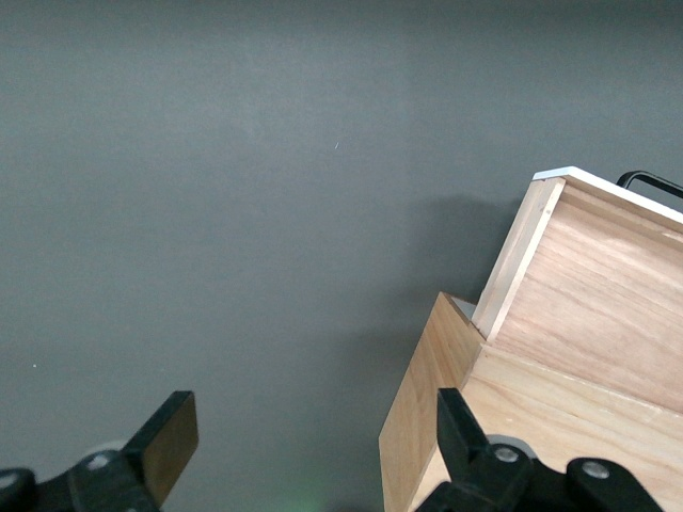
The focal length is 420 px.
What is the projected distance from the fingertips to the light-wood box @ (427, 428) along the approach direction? 286 millimetres
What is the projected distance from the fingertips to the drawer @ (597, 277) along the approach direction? 318 millimetres
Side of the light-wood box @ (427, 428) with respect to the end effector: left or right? right
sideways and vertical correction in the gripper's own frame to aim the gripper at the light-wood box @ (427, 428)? 103 millimetres right and 152 millimetres down
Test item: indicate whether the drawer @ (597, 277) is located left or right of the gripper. right
